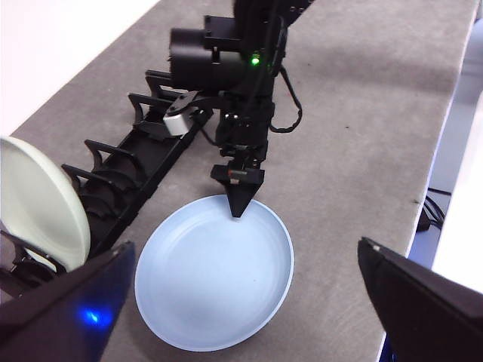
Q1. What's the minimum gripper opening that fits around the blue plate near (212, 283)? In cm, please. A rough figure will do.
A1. 20 centimetres

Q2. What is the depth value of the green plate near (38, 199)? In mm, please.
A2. 463 millimetres

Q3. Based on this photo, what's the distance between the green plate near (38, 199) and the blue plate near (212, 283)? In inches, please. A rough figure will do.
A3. 10 inches

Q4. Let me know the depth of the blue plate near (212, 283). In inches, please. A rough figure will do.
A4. 17 inches

